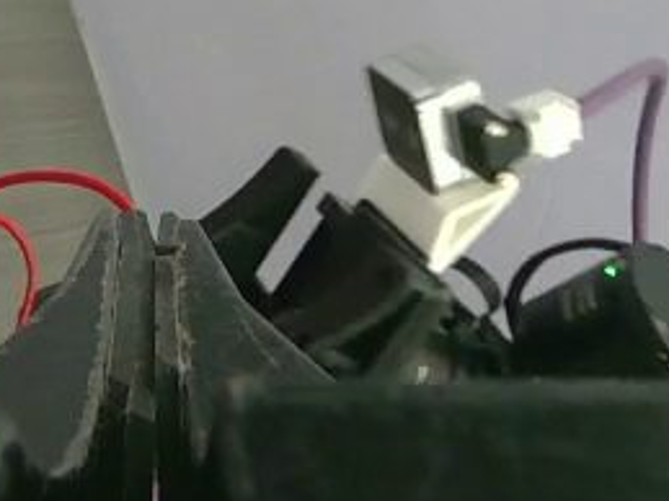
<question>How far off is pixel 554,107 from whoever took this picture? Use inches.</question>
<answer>Looks like 13.5 inches.</answer>
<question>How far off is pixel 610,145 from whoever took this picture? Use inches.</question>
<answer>Looks like 30.8 inches.</answer>
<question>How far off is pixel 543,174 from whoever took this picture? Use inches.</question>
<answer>Looks like 31.8 inches.</answer>
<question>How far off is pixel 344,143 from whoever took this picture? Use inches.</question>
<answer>Looks like 34.8 inches.</answer>
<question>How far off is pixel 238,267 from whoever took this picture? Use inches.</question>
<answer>Looks like 15.4 inches.</answer>
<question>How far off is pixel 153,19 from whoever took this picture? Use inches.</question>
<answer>Looks like 38.1 inches.</answer>
